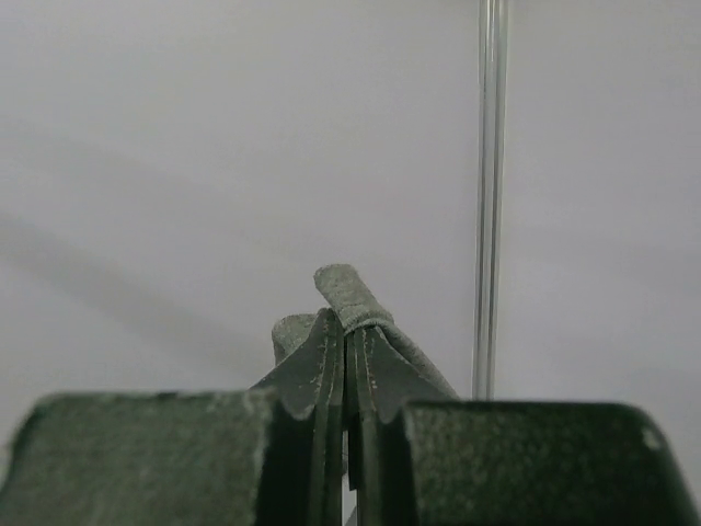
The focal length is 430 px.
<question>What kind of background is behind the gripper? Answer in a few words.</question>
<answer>Plain pale grey panels</answer>
<question>From where the camera stands, is the point at (353, 294) or the metal post at (489, 197) closer?</question>
<answer>point at (353, 294)</answer>
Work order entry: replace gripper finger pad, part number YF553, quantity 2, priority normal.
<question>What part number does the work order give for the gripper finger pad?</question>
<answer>The work order gives the part number as YF553.</answer>
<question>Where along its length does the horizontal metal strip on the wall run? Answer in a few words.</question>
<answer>The strip is vertical, not horizontal.</answer>
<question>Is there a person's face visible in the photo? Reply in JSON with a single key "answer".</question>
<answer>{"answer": "no"}</answer>
<question>From the camera, how far is the surface at (91, 260) in cm? Roughly is fine. Number only.</question>
<answer>63</answer>
